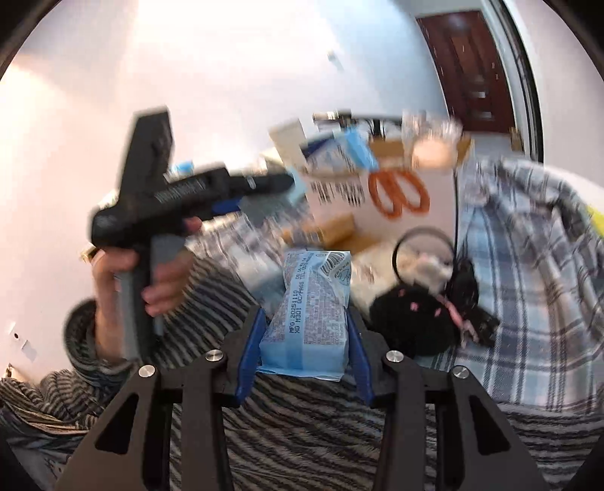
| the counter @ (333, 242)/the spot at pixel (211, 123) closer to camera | Not visible |
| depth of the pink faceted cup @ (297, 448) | Not in the image |
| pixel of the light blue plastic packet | (308, 314) |
